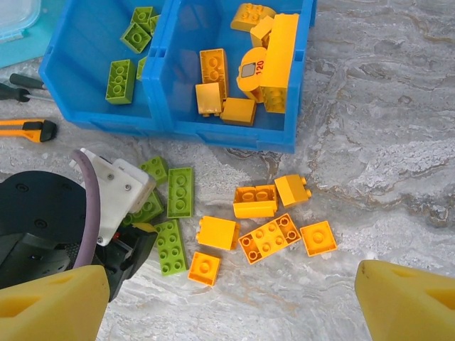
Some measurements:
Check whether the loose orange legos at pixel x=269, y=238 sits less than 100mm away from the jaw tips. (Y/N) N
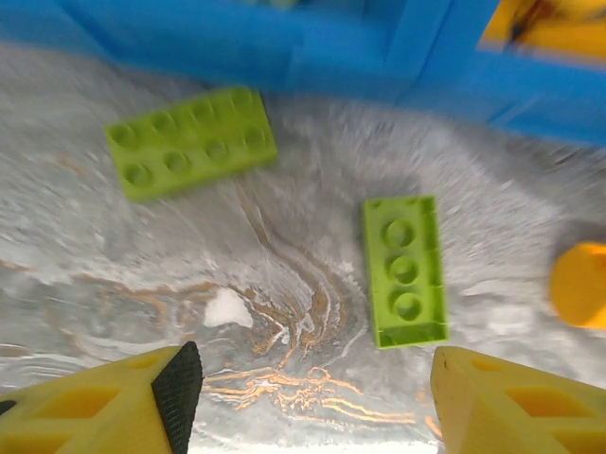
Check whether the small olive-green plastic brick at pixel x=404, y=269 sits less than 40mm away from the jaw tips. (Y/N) N
